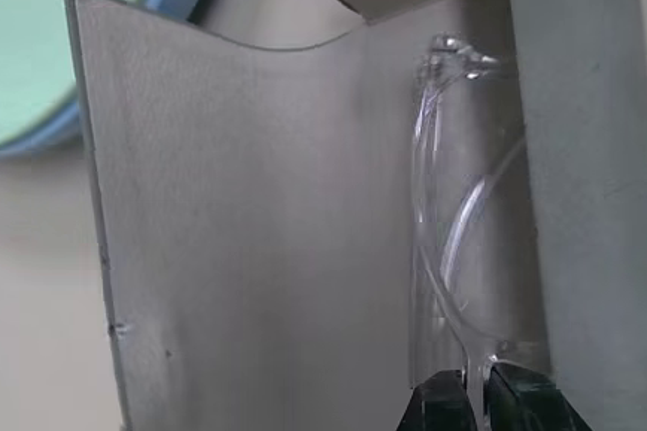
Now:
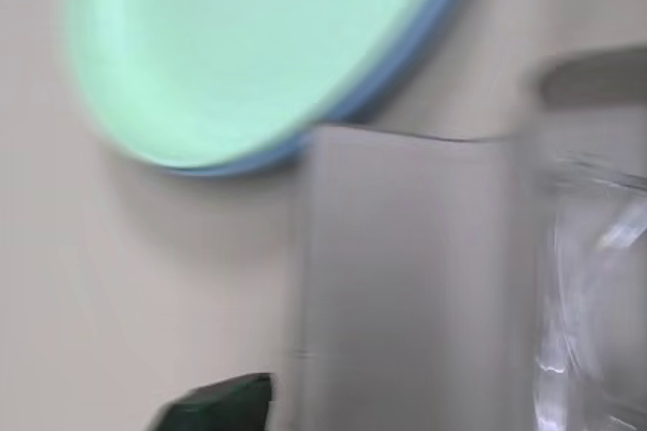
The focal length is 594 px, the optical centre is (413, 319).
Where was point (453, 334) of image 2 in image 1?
[297, 265]
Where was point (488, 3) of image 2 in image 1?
out of view
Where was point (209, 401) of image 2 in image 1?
on the gripper
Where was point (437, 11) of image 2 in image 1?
out of view
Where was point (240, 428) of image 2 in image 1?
on the gripper
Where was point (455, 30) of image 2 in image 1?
out of view
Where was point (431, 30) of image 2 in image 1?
out of view
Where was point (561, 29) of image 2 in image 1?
out of view
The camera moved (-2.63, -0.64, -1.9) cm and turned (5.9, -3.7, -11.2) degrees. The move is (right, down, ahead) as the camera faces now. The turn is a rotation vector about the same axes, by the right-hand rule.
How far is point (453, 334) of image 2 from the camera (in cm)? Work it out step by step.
Match in image 1: (297, 265)
Lens distortion: small
With the camera's turn undone = (297, 265) rotated by (-5.9, 3.7, 11.2) degrees = (343, 309)
Shift in x = 343 - 453 = -110 px
Pixels from centre = 343 - 413 = -70 px
Depth = (focal length × move right - pixels from centre × move ahead) / shift = (594 × (-2.63) - (-70) × (-1.9)) / (-110) = (-1562.22 - 133) / (-110) = -1695.22 / (-110) = 15.4 cm
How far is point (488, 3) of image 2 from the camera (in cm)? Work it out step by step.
Match in image 1: out of view, so can't triangulate
Estimated depth ≈ 18.1 cm
